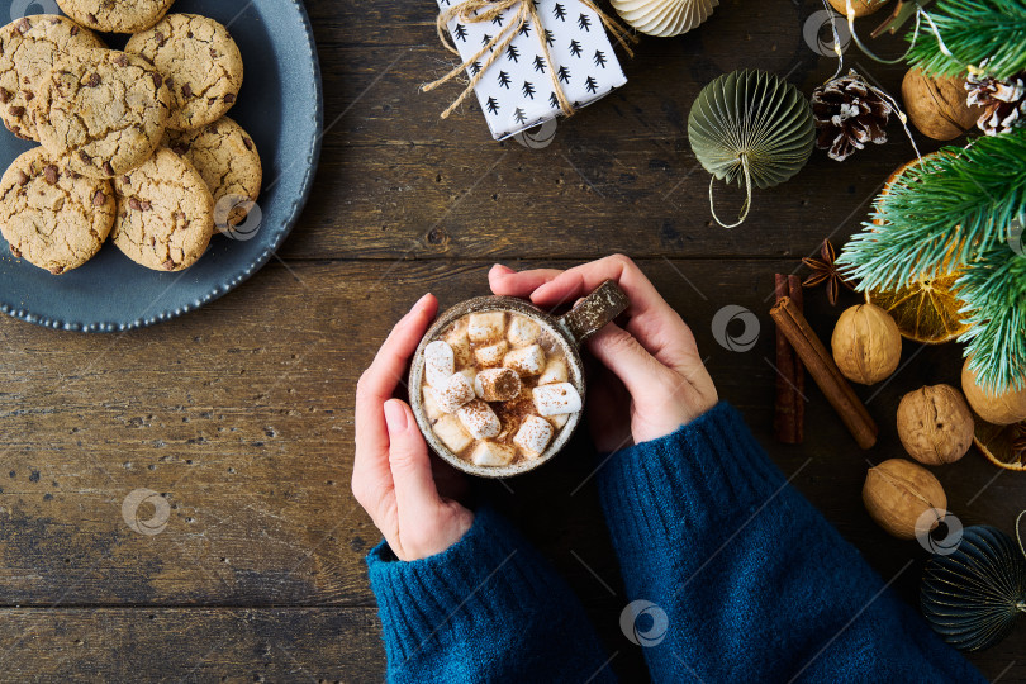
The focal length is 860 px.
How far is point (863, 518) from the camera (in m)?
0.518
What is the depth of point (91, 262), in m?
0.512
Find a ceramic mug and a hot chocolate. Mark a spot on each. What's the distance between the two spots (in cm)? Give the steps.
Ceramic mug: pixel (551, 326), depth ~ 40.7 cm
Hot chocolate: pixel (497, 388), depth ~ 39.9 cm
Gap in the image plane ~ 3.9 cm
Depth gap = 40.7 - 39.9 = 0.8 cm
Total distance = sqrt(gap in the image plane**2 + depth gap**2) = sqrt(3.9**2 + 0.8**2) = 4.0 cm
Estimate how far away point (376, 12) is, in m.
0.520
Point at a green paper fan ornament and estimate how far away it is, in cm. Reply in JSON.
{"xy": [750, 132], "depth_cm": 46.7}
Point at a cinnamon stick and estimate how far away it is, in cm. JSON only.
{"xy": [784, 379], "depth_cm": 51.2}
